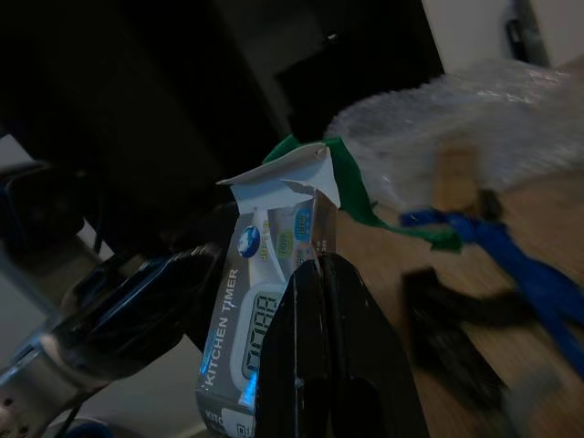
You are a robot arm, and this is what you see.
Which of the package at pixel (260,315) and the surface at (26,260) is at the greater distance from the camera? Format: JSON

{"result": "surface at (26,260)"}

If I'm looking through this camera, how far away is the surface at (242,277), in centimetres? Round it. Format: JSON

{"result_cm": 14}

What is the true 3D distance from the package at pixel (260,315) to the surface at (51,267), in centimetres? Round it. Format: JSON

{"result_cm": 18}

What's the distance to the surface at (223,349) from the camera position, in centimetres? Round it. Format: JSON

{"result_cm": 13}

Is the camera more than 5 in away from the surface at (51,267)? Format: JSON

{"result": true}

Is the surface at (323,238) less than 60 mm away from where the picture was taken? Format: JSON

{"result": false}

